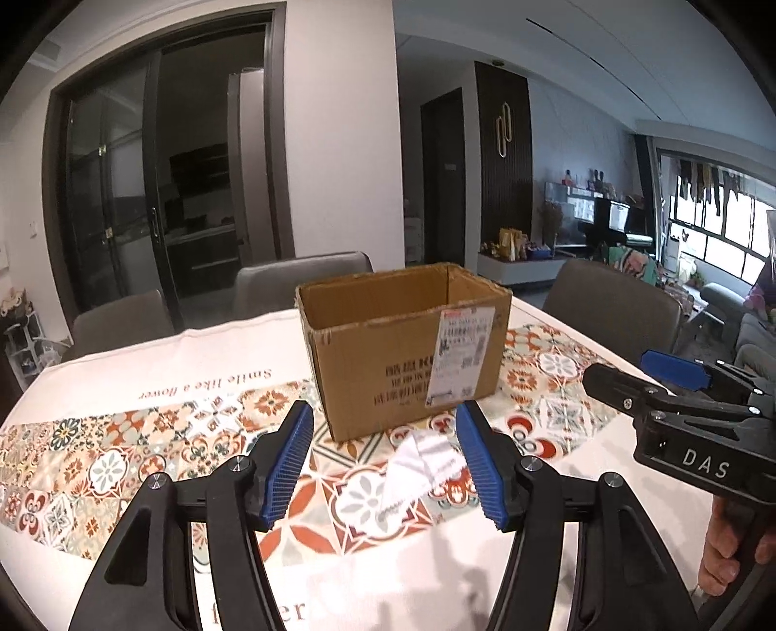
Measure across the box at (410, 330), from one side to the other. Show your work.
Physical size: about 20.1 cm
Edges: (397, 270), (430, 414)
Size in the image = sqrt((430 - 397)^2 + (414 - 270)^2) = 148 px
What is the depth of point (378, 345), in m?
0.282
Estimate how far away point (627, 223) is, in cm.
288.6
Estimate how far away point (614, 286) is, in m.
0.507
